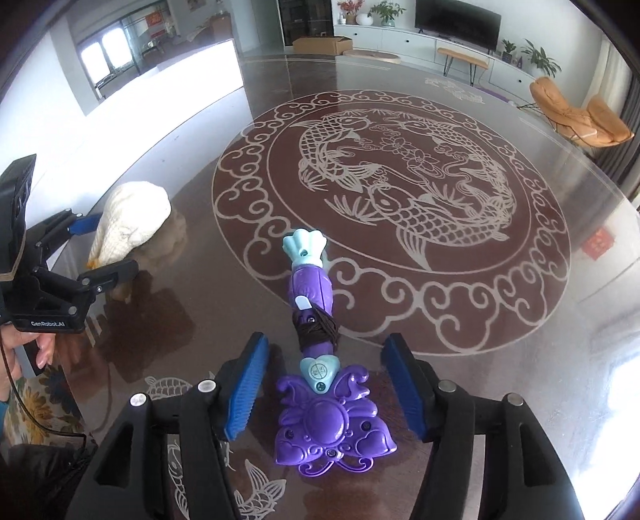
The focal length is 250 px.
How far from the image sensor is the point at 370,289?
0.516 ft

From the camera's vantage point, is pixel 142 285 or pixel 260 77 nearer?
pixel 142 285

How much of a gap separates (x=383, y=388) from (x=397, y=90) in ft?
1.392

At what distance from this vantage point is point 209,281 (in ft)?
0.557

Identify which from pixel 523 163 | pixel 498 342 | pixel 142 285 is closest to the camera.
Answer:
pixel 498 342

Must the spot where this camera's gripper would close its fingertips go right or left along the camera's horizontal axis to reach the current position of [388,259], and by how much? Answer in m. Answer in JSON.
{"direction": "right", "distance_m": 0.043}

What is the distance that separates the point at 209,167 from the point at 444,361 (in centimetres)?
28.4

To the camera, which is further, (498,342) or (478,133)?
(478,133)

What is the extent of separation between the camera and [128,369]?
135 mm

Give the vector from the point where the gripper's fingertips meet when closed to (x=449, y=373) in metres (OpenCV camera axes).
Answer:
(0.075, 0.025, -0.002)

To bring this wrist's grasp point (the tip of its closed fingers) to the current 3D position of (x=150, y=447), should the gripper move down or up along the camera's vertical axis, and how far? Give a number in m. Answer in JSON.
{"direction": "down", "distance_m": 0.021}

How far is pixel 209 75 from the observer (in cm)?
26.9

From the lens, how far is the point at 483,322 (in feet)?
0.458

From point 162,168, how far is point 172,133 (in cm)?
10.0

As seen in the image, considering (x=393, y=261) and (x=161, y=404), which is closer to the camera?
(x=161, y=404)

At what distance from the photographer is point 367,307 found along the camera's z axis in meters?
0.152

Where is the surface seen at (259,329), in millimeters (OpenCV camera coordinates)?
(-41, 36, 150)

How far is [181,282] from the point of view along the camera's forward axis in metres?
0.170

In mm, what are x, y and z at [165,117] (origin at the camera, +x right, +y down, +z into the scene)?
(-234, -228, 256)

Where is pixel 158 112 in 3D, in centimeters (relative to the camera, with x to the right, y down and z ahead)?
(-23.8, -22.9, 23.9)

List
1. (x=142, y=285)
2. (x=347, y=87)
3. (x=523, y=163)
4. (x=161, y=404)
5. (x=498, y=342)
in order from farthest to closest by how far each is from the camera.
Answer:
(x=347, y=87) > (x=523, y=163) > (x=142, y=285) > (x=498, y=342) > (x=161, y=404)

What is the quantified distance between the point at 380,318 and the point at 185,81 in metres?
0.406

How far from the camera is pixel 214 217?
198 mm

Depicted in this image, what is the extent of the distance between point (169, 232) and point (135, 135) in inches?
7.83

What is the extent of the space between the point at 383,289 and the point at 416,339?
38 mm

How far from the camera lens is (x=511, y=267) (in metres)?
0.156

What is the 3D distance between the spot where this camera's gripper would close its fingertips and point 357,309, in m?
0.033
